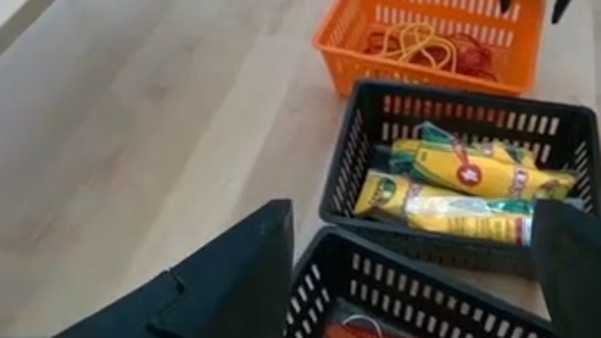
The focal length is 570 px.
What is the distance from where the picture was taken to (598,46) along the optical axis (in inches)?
17.71

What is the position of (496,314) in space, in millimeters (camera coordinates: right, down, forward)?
(95, 70, 273)

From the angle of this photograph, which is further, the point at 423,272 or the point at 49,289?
the point at 49,289

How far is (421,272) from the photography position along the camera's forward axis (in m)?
0.287

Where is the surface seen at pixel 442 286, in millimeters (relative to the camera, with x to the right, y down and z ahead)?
(71, 58, 283)

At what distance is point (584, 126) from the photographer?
1.115 feet

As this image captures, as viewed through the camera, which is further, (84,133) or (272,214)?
(84,133)

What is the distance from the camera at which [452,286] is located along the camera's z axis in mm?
280

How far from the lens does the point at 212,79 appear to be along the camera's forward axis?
462 millimetres

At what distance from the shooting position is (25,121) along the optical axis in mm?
452

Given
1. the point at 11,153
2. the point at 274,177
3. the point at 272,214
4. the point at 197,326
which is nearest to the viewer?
the point at 197,326

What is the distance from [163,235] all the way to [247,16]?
22.5 cm

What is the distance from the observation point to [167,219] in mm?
385

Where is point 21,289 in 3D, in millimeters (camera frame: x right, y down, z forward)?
(-165, 71, 364)

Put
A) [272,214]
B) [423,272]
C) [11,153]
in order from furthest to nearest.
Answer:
[11,153]
[423,272]
[272,214]

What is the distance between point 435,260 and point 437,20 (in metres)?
0.219

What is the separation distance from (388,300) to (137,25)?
34.2cm

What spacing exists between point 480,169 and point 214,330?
288 millimetres

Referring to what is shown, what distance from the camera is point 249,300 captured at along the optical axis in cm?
8.0

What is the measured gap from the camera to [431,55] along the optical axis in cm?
44.4

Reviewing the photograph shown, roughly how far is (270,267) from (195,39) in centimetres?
43.5

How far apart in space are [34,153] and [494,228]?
0.327 m

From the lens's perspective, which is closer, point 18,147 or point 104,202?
point 104,202
